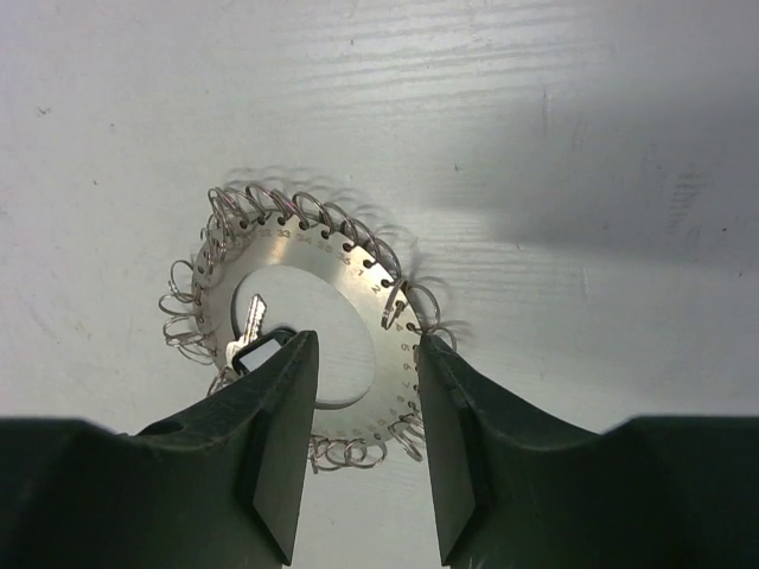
**Suppose the picture were reflected as in a mirror. Where would the gripper sit relative to the black-tagged key @ [256, 352], right or left? Format: JSON**
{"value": "left"}

**Which way should the wrist camera pan, right or left, to bring the small key @ [256, 308] to the middle of the image? Format: JSON**
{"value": "left"}

**Between the black-tagged key @ [256, 352] and the image centre, which has the smaller pixel x-coordinate, the object or the centre? Format: JSON**
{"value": "the object"}

